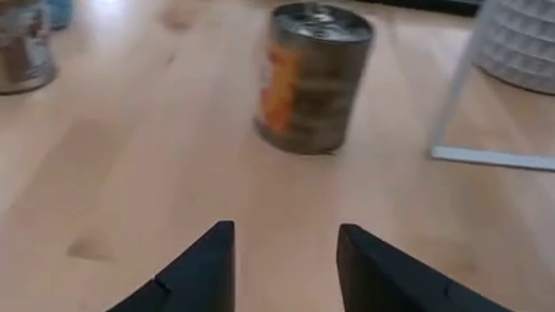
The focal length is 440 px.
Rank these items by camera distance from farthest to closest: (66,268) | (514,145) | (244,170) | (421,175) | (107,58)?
(107,58), (514,145), (421,175), (244,170), (66,268)

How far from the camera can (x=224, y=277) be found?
0.265 feet

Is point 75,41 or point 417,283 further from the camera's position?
point 75,41

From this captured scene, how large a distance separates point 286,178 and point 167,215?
88mm

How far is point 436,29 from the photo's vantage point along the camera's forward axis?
0.61 metres

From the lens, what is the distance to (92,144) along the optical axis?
0.31 metres

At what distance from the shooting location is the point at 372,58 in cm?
50.4

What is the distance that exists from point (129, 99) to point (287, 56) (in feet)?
0.48

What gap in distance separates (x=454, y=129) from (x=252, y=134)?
0.595 ft

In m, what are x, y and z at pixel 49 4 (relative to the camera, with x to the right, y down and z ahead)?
(-0.226, -0.150, 0.430)

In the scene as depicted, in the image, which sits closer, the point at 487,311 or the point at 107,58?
the point at 487,311

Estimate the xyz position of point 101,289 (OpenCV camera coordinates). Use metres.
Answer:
(-0.088, 0.067, 0.216)

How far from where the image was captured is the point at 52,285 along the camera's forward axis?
213 mm

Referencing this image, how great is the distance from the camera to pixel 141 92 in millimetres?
378

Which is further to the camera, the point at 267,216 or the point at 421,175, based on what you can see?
the point at 421,175

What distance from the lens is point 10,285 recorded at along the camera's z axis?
209mm

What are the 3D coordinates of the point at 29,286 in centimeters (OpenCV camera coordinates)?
(-12.3, 6.5, 21.0)

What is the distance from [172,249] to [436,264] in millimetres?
153

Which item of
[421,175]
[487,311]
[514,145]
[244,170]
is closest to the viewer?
[487,311]

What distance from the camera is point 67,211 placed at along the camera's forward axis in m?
0.26

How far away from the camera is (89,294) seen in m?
0.21

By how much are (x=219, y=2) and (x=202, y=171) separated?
0.36 metres

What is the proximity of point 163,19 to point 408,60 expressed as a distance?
0.28 meters
